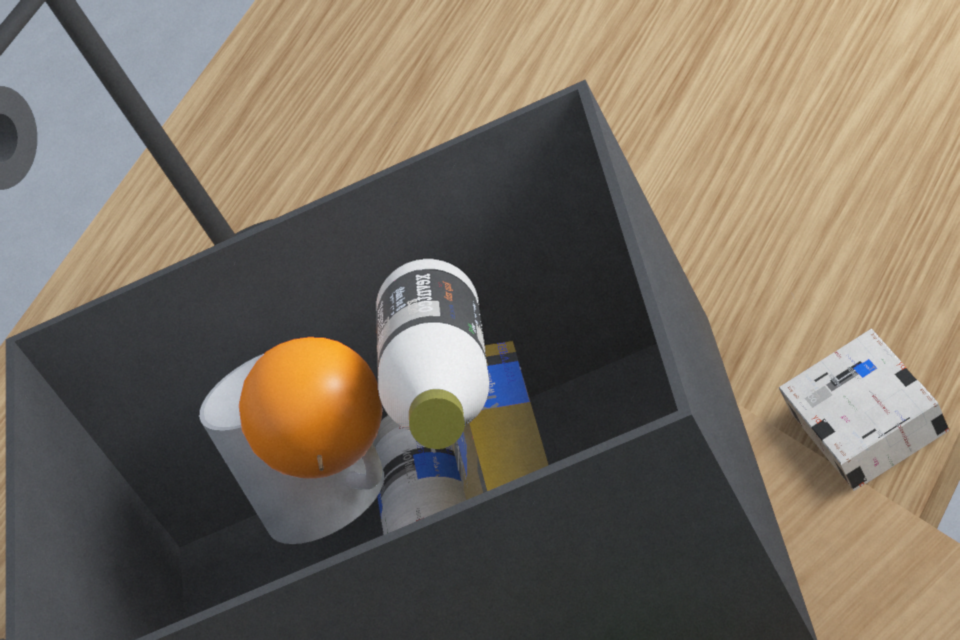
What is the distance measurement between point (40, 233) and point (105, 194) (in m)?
0.11

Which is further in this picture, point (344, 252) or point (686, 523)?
point (344, 252)

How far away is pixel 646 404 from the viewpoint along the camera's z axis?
5.093 ft

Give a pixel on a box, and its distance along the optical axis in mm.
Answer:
[864,409], 1439 mm

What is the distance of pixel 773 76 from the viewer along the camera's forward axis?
5.676 ft

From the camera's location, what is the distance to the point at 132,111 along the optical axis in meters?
1.67

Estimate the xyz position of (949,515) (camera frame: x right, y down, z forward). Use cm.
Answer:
(49.6, 20.6, 253.2)

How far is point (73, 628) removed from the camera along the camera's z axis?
140.2 centimetres

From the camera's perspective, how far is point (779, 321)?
1.56 metres

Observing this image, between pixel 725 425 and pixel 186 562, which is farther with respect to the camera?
pixel 186 562

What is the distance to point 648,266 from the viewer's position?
133.1 centimetres

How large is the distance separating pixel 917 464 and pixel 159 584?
500 millimetres

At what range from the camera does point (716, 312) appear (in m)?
1.59

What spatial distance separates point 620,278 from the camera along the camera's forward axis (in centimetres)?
154.5

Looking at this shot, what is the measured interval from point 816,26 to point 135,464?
1.930 ft

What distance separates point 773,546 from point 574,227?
0.878 feet

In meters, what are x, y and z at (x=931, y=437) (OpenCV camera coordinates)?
(0.270, 0.070, 1.434)

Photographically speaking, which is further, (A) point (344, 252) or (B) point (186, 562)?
(B) point (186, 562)
